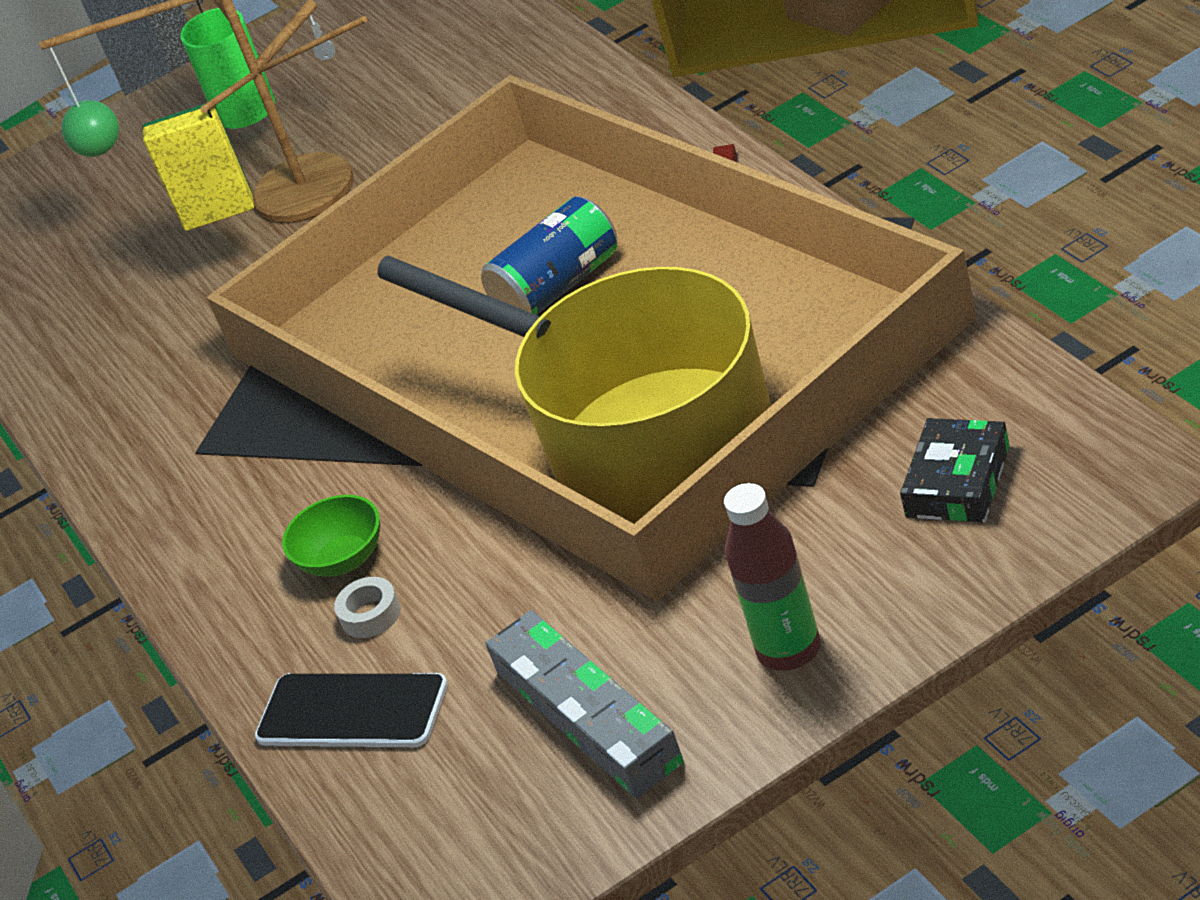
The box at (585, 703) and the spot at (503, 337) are 0.52 m apart.
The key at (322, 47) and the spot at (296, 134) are 0.16 m apart.
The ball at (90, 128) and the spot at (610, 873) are 1.04 m apart.
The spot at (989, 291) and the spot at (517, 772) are 1.82 m apart.
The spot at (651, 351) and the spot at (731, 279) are 0.14 m apart.
